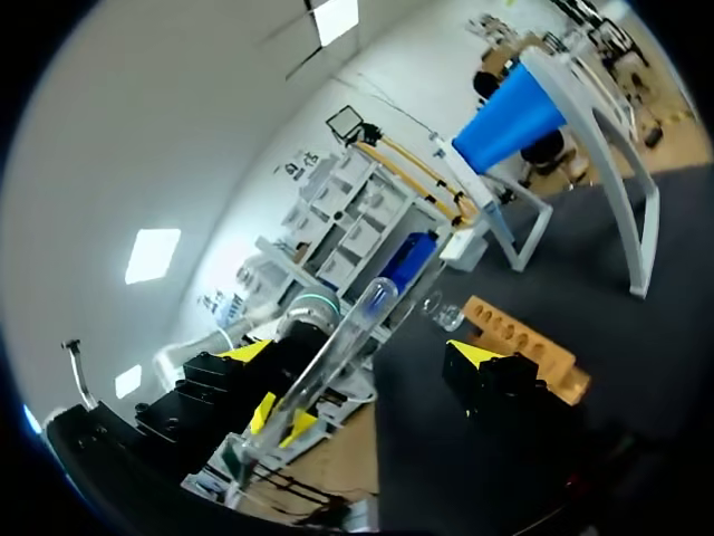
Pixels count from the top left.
Query: Would you say the spot at pixel (198, 174) sits under 3.2 m away from the camera? Write 1 for yes and 0 for no.
Result: 1
Query: Would you say the spot at pixel (403, 88) sits under 1.7 m away from the camera? Write 1 for yes and 0 for no.
Result: 0
Query: Would you say the rack located at (524, 346) sits under 0.4 m away from the camera? Write 1 for yes and 0 for no.
Result: 1
Query: Would you say the spot at pixel (161, 288) sits under 5 m away from the camera? Write 1 for yes and 0 for no.
Result: 1
Query: Would you say the spot at pixel (357, 371) sits under 5 m away from the camera? Write 1 for yes and 0 for no.
Result: 1
Query: Would you say the spot at pixel (403, 152) sits under 5 m away from the camera? Write 1 for yes and 0 for no.
Result: 1
Query: The spot at pixel (208, 262) — depth?
Result: Approximately 2.54 m
